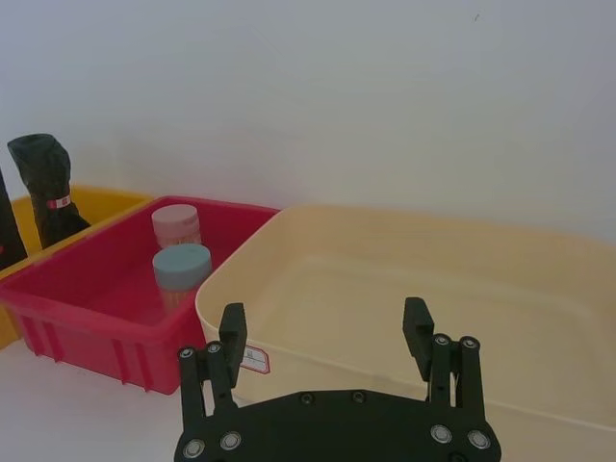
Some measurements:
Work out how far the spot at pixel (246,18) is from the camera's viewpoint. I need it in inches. approximately 15.7in
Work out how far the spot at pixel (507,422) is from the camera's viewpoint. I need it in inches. approximately 7.7in
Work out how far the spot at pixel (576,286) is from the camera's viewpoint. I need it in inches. approximately 15.4in
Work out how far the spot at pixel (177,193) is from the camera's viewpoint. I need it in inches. approximately 20.3in
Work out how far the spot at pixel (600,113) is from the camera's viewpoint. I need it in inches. approximately 13.2in
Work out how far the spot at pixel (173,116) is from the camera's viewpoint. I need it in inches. approximately 18.6in
